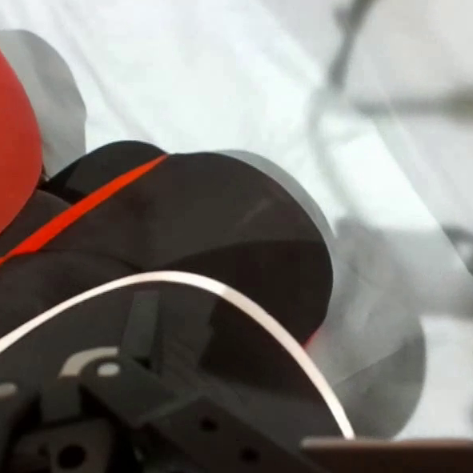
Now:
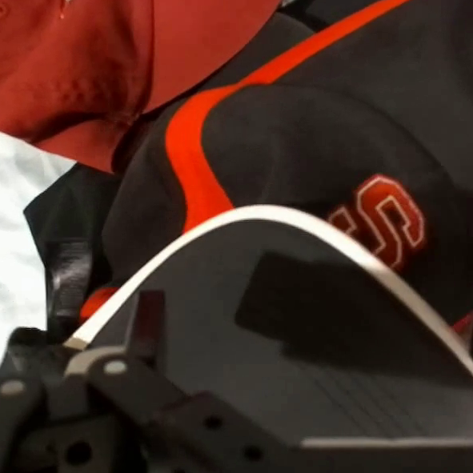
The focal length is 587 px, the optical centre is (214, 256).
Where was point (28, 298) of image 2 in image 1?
out of view
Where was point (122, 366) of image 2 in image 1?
on the gripper
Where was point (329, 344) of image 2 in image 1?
out of view
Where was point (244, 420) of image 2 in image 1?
on the gripper
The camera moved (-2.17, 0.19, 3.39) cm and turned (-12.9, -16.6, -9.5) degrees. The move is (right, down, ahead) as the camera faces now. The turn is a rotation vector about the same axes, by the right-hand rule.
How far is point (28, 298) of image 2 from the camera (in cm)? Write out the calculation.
Match in image 1: out of view, so can't triangulate
Depth by eye ≈ 50.8 cm
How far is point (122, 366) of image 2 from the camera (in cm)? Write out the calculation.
Match in image 1: it moves with the camera, so can't triangulate
Depth by eye ≈ 11.7 cm
